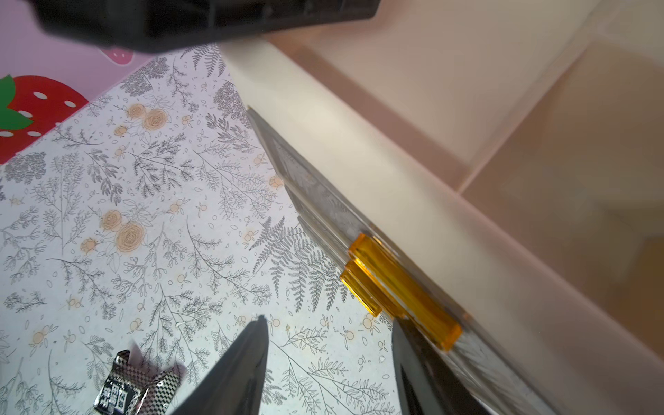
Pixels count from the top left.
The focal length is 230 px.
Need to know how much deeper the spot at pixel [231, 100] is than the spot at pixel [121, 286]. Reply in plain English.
0.093 metres, approximately.

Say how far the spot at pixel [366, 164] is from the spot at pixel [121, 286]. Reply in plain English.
Estimated: 0.375 metres.

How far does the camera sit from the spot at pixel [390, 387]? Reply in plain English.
The spot at pixel [390, 387] sits about 0.254 metres away.

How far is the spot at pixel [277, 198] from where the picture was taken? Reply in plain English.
Depth: 0.332 metres.

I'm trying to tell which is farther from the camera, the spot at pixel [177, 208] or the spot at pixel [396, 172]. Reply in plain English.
The spot at pixel [177, 208] is more distant.

